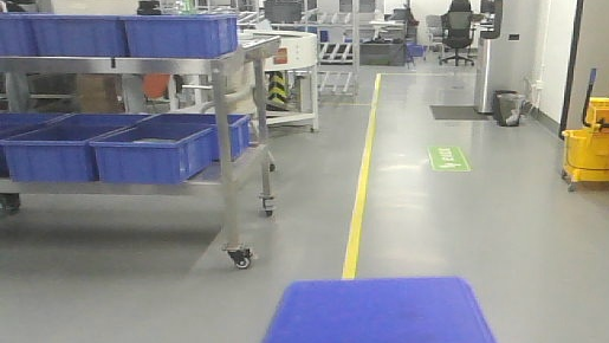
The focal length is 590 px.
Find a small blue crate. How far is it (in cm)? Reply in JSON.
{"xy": [148, 153], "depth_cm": 228.9}
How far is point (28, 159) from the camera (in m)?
2.29
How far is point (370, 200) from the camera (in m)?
3.36
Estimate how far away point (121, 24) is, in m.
2.21
